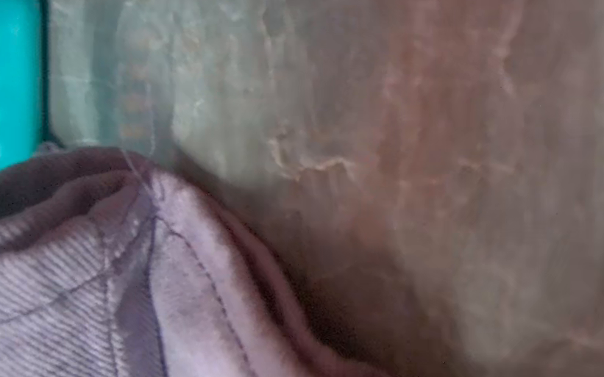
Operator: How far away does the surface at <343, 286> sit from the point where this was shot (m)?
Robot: About 0.106 meters.
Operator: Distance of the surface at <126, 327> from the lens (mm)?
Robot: It's 125 millimeters away.
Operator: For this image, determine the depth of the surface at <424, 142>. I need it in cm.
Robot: Looks like 8.4 centimeters.
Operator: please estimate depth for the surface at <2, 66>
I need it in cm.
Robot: About 15.9 centimeters from the camera.
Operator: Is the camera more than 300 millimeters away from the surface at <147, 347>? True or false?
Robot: false
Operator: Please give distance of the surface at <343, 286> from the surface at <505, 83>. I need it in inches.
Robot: The distance is about 2.1 inches.
